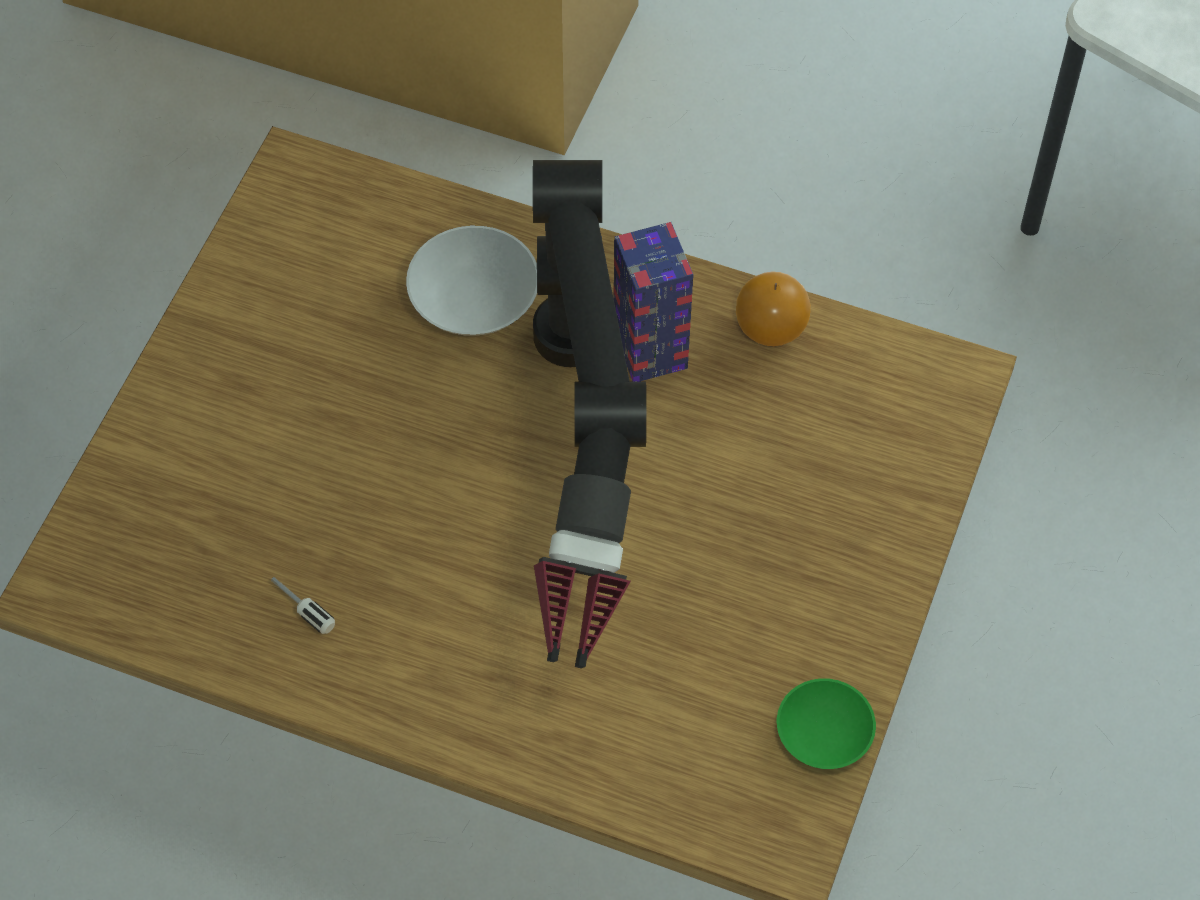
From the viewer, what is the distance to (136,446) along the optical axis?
8.706 ft

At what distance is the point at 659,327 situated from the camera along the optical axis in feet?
8.589

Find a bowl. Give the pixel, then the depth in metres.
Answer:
(472, 280), 2.766 metres

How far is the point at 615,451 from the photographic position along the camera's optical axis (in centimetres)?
232.9

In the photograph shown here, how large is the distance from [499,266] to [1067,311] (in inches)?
42.60

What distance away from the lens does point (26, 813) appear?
10.146ft

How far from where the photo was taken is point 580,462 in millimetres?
2334

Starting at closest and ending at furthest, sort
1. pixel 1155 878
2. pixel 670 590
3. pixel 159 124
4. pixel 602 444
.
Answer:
pixel 602 444
pixel 670 590
pixel 1155 878
pixel 159 124

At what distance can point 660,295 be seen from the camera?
2566 mm

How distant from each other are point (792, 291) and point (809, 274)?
87.1 centimetres

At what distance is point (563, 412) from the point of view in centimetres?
267.8

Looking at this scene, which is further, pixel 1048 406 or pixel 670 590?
pixel 1048 406

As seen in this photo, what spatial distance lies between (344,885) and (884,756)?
28.18 inches

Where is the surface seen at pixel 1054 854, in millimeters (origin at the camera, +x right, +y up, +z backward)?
(579, -515, -3066)

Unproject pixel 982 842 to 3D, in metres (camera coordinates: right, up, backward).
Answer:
(0.488, -0.501, -3.074)

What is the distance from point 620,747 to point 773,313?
0.525 metres

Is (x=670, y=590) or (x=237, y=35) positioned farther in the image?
(x=237, y=35)

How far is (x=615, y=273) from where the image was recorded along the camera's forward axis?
8.619 ft
